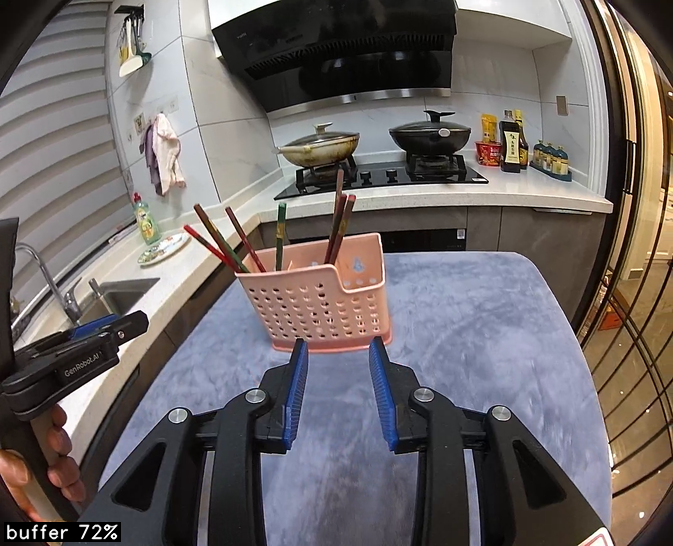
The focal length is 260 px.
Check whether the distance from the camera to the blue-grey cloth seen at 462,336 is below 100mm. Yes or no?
No
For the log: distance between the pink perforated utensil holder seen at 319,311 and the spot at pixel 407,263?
262mm
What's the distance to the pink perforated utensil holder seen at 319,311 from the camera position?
326mm
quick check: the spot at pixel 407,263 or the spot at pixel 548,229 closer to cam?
The spot at pixel 407,263
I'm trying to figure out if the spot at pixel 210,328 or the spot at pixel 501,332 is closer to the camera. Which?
The spot at pixel 501,332
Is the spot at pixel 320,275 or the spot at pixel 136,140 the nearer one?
The spot at pixel 320,275
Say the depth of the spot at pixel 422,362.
317mm
